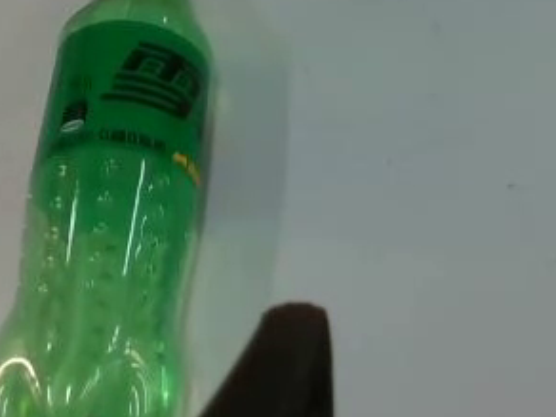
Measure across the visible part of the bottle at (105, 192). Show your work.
Actual size ~ 6.2 cm
Edges: (32, 176), (201, 214)
Size in the image = sqrt((201 - 32)**2 + (214 - 176)**2) = 173 px
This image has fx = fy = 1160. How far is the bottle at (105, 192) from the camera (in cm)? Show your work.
Depth = focal length * actual size / size in the image = 1160 * 6.2 / 173 = 41.6 cm
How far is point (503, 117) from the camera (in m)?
0.49
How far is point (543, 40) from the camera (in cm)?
51.7
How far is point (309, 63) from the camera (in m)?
0.51
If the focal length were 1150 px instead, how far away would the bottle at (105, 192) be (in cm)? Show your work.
Depth = focal length * actual size / size in the image = 1150 * 6.2 / 173 = 41.2 cm
